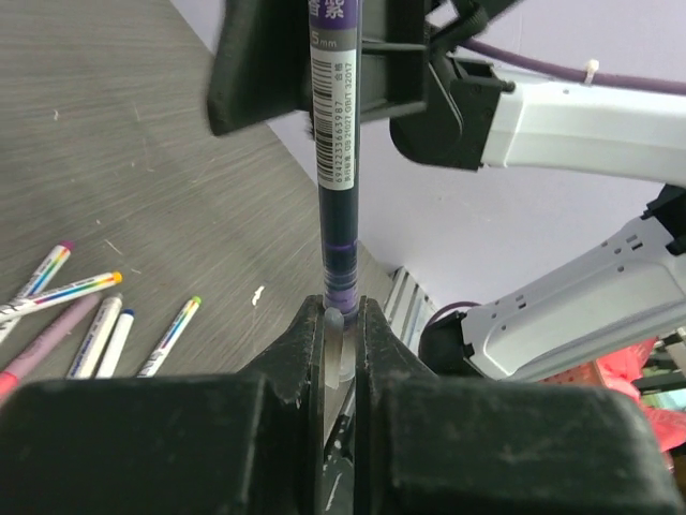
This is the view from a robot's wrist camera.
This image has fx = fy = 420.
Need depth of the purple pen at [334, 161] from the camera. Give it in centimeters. 9.4 centimeters.
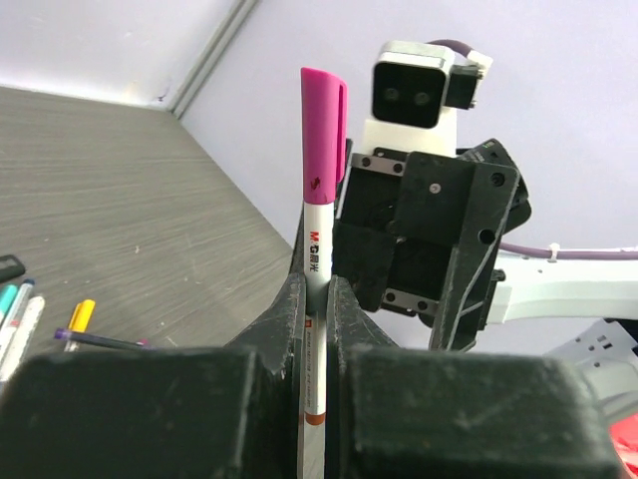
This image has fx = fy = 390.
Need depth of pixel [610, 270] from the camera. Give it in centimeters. 33.7 centimeters.
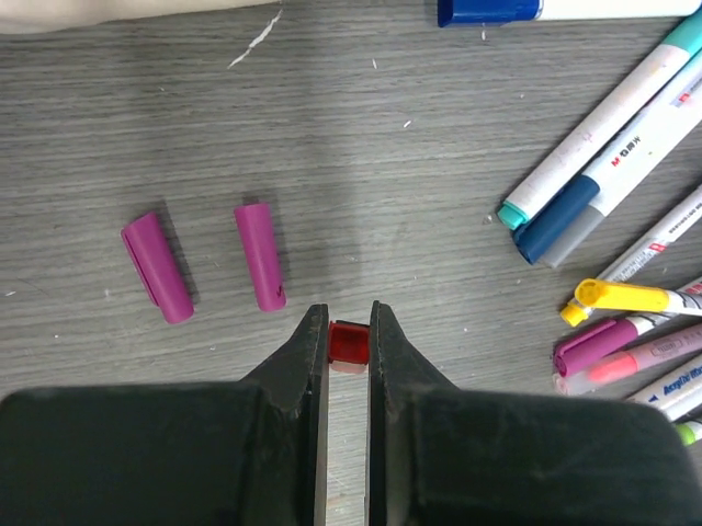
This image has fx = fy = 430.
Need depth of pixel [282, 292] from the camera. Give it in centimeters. 16.5 centimeters.
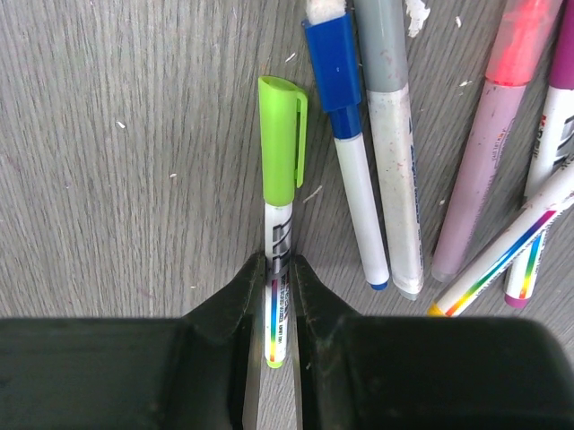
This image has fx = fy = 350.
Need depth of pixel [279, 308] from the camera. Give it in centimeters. 15.2 centimeters.
